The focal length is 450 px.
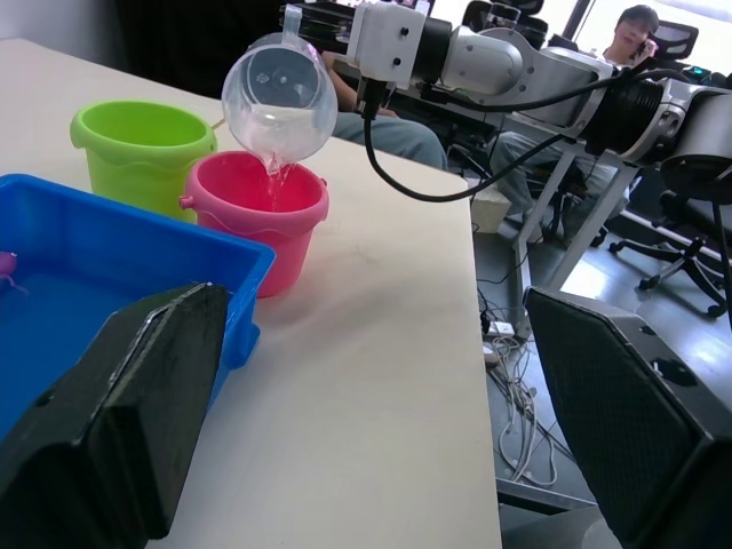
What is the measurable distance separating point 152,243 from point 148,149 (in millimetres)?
86

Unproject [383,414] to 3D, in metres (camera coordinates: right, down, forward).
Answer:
(0.016, 0.089, 0.294)

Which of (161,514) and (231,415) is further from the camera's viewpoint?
(231,415)

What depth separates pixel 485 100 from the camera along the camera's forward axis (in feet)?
1.069

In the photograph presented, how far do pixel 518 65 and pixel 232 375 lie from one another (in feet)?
0.927

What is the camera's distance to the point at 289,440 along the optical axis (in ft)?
0.856

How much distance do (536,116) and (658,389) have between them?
31.2 centimetres

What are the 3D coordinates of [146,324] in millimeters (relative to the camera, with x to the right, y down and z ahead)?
(-34, 7, 71)

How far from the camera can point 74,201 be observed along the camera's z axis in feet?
0.946

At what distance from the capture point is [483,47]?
29.9 centimetres

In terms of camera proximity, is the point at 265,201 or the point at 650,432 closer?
the point at 650,432

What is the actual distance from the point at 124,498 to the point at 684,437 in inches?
2.98

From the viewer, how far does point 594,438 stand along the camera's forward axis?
75 millimetres

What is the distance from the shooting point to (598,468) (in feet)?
0.244

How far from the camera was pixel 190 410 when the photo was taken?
78 mm

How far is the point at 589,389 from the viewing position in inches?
3.00

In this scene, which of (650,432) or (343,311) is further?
(343,311)
